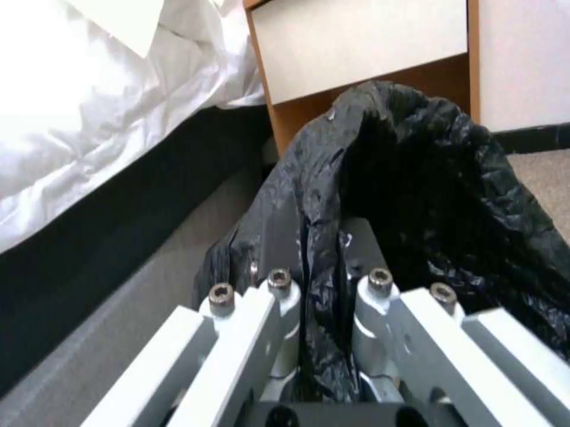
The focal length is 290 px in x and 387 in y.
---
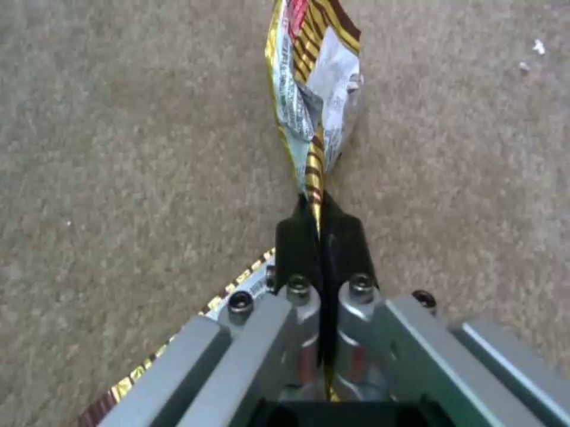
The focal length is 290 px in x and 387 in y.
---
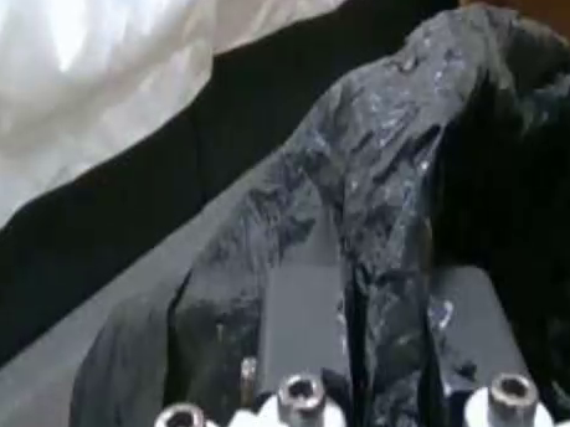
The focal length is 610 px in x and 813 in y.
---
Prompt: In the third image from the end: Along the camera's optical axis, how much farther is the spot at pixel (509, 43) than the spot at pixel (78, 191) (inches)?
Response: Approximately 11.6 inches

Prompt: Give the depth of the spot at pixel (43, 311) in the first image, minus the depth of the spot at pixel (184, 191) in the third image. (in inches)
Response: -10.4 inches

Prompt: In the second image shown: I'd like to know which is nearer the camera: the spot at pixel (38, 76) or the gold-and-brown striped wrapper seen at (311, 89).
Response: The gold-and-brown striped wrapper seen at (311, 89)

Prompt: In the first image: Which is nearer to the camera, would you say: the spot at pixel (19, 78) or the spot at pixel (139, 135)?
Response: The spot at pixel (19, 78)

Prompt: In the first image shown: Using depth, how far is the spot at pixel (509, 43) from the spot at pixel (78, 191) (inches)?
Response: Approximately 35.5 inches

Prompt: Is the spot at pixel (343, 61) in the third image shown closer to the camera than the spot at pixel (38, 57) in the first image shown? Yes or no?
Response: No

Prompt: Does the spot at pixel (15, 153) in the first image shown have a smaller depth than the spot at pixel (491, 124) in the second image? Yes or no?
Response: No

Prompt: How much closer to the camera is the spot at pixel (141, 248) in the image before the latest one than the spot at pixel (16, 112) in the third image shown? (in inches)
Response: 11.5 inches

